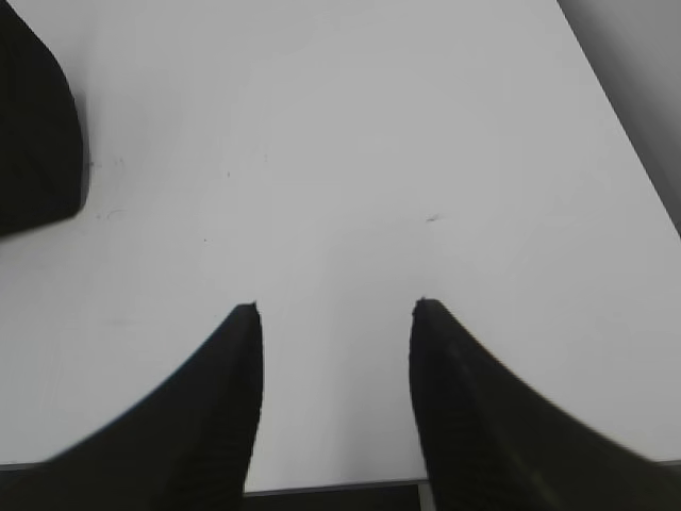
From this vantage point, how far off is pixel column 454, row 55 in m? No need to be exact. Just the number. 0.45
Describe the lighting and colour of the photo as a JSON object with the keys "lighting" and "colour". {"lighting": "soft and fairly even", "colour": "muted, mostly greys and black"}
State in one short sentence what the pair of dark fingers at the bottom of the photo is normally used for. They are normally used for gripping and picking up objects.
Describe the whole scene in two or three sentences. A plain, pale grey surface with a few small dark marks and scuffs fills most of the view. Two dark gripper fingers reach in from the bottom, and part of a black object shows at the upper left edge. A darker grey area lies beyond the surface's slanted right edge, and a dark strip runs along the bottom.
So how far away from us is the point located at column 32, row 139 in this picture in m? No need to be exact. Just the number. 0.36
